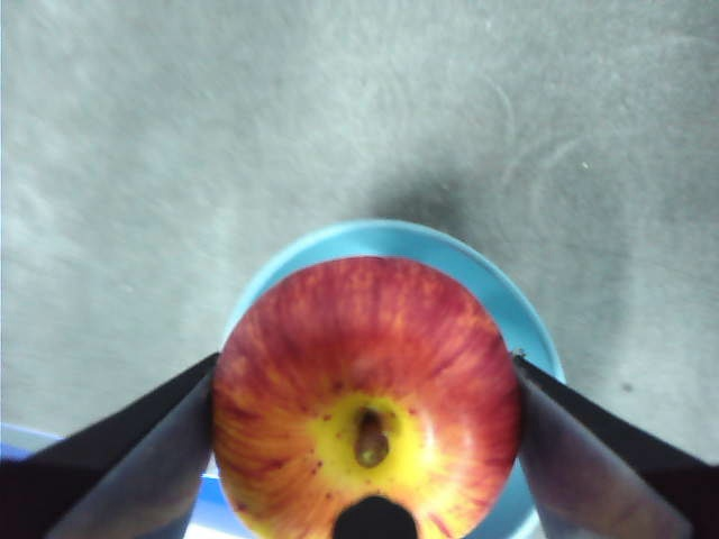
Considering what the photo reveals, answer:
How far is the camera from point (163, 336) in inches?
10.62

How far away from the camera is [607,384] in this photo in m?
0.20

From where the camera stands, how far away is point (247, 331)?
10.4 cm

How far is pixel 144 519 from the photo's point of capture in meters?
0.09

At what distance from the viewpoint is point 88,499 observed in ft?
0.24

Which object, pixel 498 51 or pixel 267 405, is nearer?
pixel 267 405

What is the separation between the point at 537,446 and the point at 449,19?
0.573 feet

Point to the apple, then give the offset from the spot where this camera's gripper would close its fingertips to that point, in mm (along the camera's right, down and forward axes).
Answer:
[365,393], offset (0, -2, -36)

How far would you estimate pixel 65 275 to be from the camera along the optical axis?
0.29 meters

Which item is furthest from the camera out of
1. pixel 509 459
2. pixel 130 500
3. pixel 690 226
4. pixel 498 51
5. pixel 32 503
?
pixel 498 51

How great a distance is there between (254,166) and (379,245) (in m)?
0.09

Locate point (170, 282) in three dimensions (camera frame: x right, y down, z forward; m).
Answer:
(-0.104, 0.008, 0.267)

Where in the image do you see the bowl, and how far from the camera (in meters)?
(511,309), 0.171 meters

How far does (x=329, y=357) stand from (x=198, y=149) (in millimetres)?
195

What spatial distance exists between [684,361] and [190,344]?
0.730 ft

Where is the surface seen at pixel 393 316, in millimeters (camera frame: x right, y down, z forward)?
(5, 9, 99)

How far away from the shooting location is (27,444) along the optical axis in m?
0.31

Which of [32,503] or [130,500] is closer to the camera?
[32,503]

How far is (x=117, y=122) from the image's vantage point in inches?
10.83
